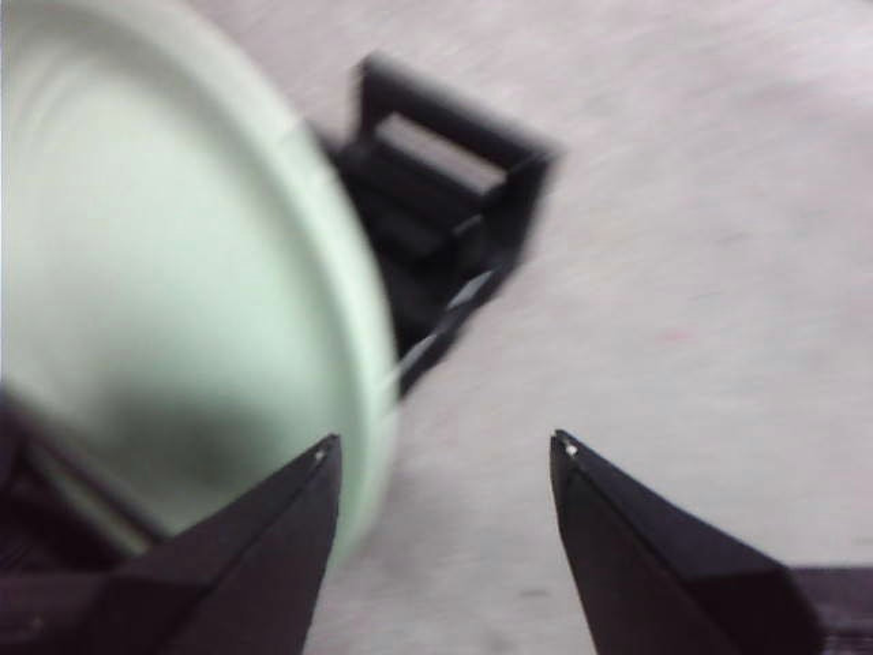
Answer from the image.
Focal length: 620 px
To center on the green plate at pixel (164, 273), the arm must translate left.
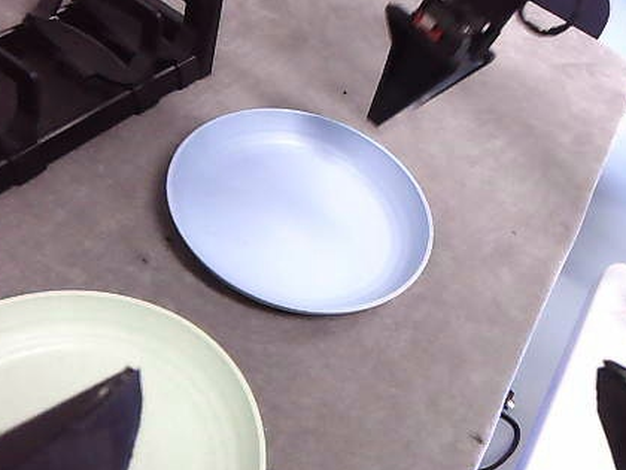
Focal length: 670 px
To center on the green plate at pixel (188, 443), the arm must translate left.
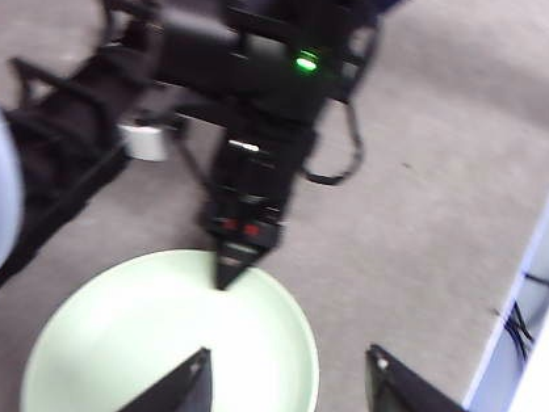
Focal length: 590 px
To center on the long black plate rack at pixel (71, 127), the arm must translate left.
